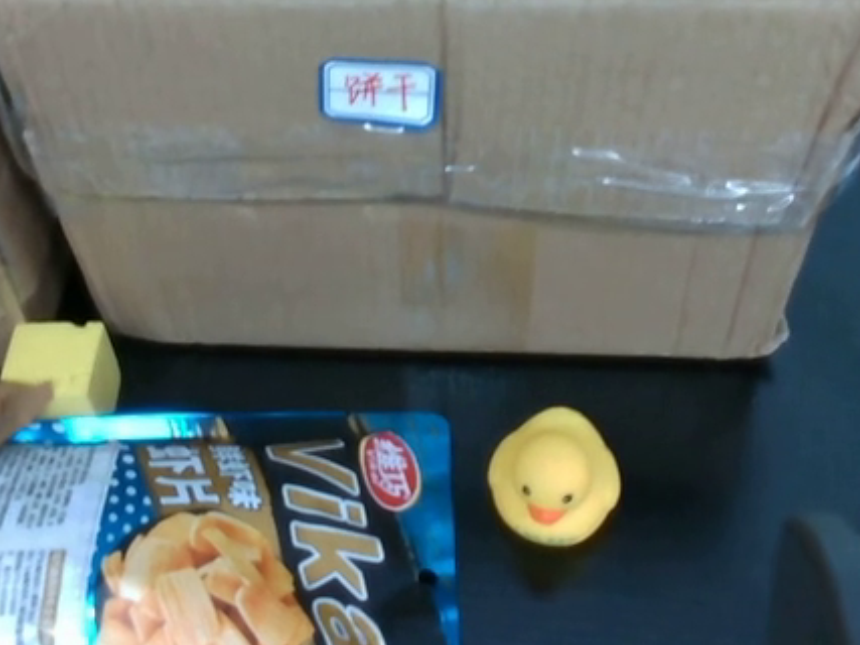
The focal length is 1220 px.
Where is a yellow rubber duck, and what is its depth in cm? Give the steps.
Location: (554, 474)
Edge pixels: (515, 428), (592, 535)
Apparent span = sqrt((592 - 515)^2 + (535 - 428)^2) = 132 px
Physical span: about 4.6 cm
Depth = focal length * physical span / apparent span = 1220 * 4.6 / 132 = 42.5 cm
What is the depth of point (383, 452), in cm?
46.9
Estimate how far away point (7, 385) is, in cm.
46.1
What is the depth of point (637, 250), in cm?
44.6
